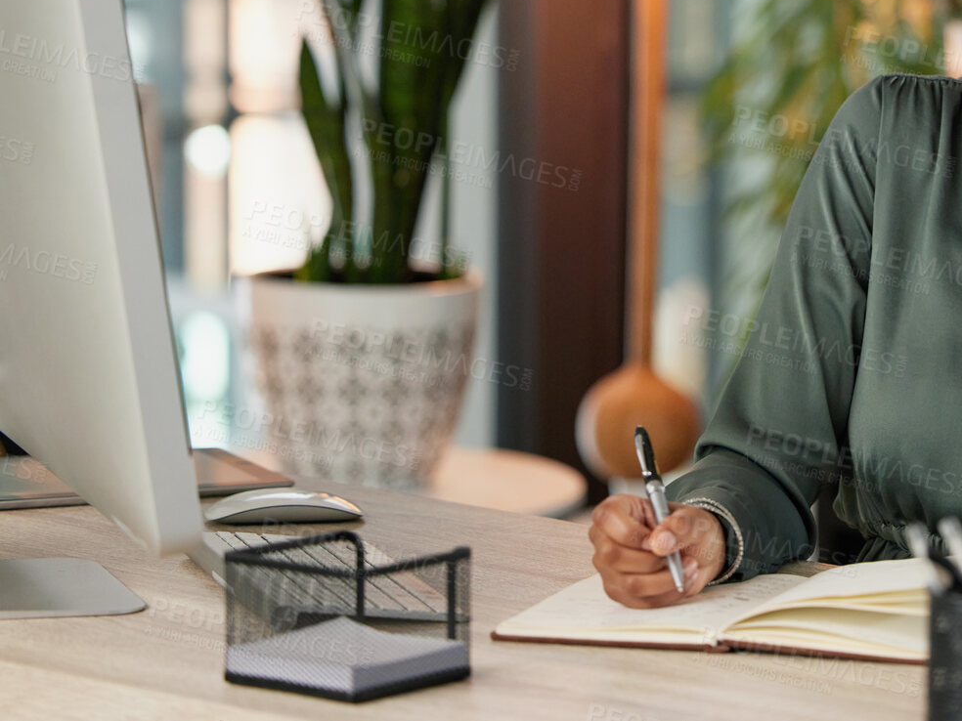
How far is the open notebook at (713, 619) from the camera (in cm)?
231.3
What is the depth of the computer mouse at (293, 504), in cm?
252.0
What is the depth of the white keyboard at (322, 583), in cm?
232.6
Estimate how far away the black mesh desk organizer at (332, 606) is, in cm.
225.0
